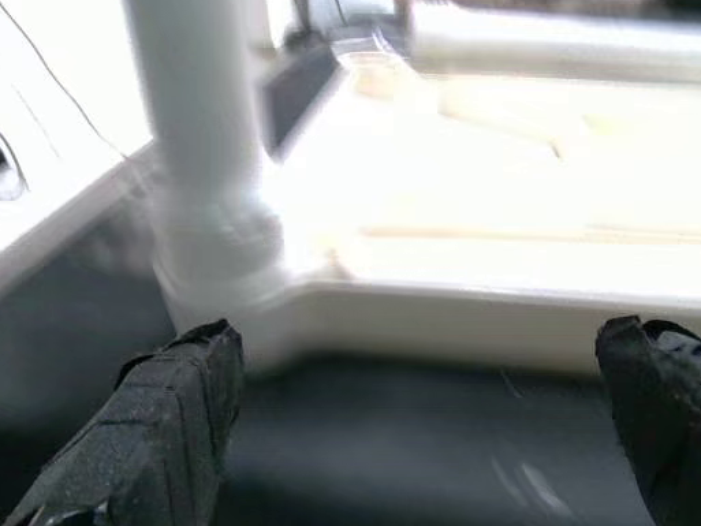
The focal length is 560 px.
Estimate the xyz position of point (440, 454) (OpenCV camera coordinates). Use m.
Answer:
(0.030, 0.062, 0.181)

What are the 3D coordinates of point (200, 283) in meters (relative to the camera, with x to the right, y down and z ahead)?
(-0.054, 0.008, 0.207)

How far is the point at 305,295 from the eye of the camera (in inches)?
8.56

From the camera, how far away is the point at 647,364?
0.082 metres

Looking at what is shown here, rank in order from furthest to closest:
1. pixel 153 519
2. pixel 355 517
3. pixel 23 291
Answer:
1. pixel 23 291
2. pixel 355 517
3. pixel 153 519

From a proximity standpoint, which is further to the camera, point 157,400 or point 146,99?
point 146,99

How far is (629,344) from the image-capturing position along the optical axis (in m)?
0.089

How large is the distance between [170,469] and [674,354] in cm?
7.1

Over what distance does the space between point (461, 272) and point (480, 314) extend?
1.8 centimetres

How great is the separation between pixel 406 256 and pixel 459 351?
1.70 inches

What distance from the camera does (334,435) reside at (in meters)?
0.189

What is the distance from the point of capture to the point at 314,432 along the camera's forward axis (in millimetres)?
191

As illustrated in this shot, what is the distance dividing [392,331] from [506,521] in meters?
0.081

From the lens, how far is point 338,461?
7.12 inches

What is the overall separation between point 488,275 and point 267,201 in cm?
8.6

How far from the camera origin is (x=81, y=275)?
0.280m

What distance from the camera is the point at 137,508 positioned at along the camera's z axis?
63 millimetres

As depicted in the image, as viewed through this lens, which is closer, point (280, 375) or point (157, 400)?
point (157, 400)

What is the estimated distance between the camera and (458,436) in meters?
0.186

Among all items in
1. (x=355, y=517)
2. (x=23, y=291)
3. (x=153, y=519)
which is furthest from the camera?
(x=23, y=291)

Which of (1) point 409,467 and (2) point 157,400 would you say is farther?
(1) point 409,467

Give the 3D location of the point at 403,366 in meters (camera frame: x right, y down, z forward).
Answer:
(0.021, 0.040, 0.214)

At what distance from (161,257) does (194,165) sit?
41 millimetres
